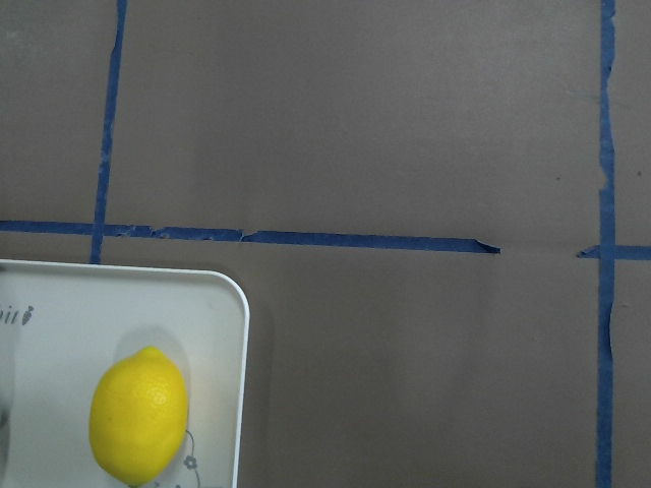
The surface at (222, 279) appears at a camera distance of 36.2 centimeters.
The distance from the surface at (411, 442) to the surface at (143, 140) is 32.0 centimeters.
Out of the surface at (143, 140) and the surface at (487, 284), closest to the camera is the surface at (487, 284).
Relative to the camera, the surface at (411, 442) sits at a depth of 33.9 centimeters.
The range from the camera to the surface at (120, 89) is 40.5 centimeters.
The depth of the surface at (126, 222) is 39.0 centimeters.
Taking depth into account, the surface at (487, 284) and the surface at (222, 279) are 19.9 centimeters apart.
